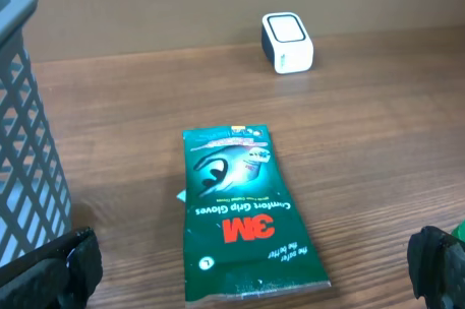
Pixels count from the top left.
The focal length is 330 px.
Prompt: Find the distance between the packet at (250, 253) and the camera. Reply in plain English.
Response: Approximately 0.338m.

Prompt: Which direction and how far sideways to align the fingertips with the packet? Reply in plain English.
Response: That's 0.009m to the left.

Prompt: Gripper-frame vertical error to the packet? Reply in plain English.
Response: Shift 0.193m down to line up.

